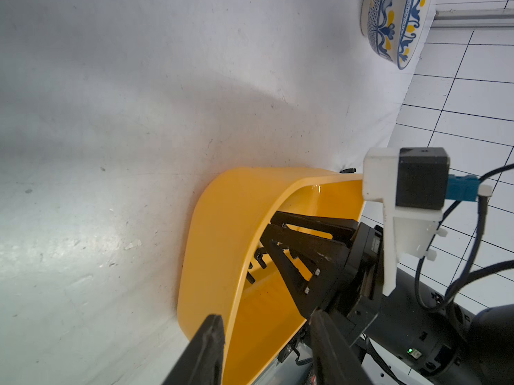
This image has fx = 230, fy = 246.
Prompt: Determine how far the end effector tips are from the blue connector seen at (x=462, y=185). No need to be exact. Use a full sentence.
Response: The blue connector seen at (x=462, y=185) is located 5 inches from the end effector's fingertips.

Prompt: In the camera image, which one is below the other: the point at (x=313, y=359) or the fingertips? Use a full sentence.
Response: In the camera image, the point at (x=313, y=359) is below the fingertips.

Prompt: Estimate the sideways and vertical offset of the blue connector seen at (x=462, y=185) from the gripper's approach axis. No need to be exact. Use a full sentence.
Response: It's 5 inches right and 1 inch up in the gripper's frame.

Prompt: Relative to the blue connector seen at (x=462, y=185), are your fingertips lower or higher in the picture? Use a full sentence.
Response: The fingertips are lower in the picture.

